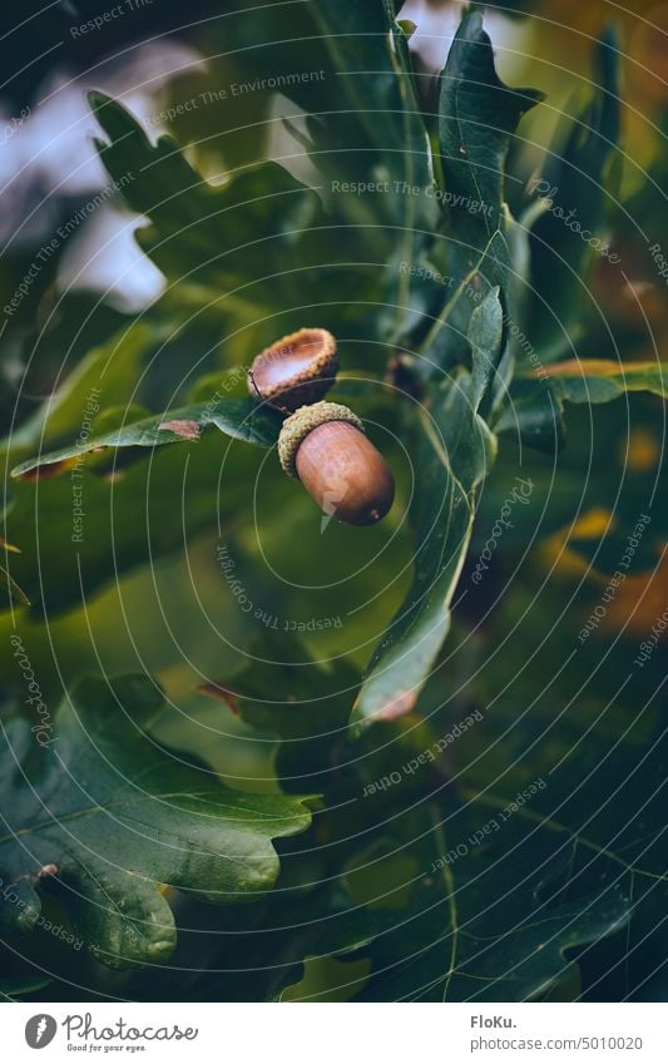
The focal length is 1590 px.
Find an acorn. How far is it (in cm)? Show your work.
Pixel: (336, 463)
Endpoints: (296, 411), (380, 519)
Apparent span = √((380 − 296)² + (519 − 411)²) = 137 px
Physical span ≈ 2.4 cm
Distance from the camera = focal length × physical span / apparent span = 1590 × 2.4 / 137 = 27.9 cm
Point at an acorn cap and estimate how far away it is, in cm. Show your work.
Pixel: (295, 369)
Endpoints: (251, 394), (335, 345)
Apparent span = √((335 − 251)² + (394 − 345)²) = 97 px
Physical span ≈ 1.8 cm
Distance from the camera = focal length × physical span / apparent span = 1590 × 1.8 / 97 = 29.5 cm
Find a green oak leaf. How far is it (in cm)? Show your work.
Pixel: (436, 523)
Endpoints: (387, 718), (496, 290)
Apparent span = √((496 − 387)² + (718 − 290)²) = 442 px
Physical span ≈ 7.1 cm
Distance from the camera = focal length × physical span / apparent span = 1590 × 7.1 / 442 = 25.5 cm
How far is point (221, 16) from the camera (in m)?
0.318
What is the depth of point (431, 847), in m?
0.296
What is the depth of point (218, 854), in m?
0.274
